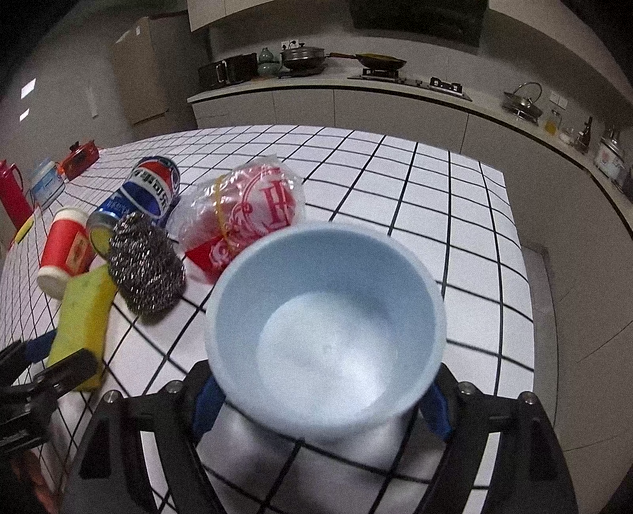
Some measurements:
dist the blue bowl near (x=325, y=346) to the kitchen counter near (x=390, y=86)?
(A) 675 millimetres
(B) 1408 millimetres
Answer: B
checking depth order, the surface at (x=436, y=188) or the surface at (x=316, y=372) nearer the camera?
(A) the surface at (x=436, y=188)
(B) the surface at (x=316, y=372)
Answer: B
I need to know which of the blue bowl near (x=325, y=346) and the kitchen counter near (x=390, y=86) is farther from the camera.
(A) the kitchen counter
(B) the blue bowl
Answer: A
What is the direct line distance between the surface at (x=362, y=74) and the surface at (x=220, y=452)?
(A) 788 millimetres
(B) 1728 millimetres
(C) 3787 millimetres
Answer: B
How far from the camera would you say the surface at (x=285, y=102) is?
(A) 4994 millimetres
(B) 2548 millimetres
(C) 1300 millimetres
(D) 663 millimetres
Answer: C
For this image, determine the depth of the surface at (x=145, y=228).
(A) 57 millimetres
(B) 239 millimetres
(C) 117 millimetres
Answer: C
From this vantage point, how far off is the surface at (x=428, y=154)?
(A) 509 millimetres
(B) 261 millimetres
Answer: B
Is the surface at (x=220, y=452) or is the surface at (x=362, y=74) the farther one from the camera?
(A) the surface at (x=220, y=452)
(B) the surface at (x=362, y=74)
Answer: B
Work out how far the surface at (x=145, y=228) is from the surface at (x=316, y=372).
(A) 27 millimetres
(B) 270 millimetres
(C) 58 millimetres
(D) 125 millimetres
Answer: D
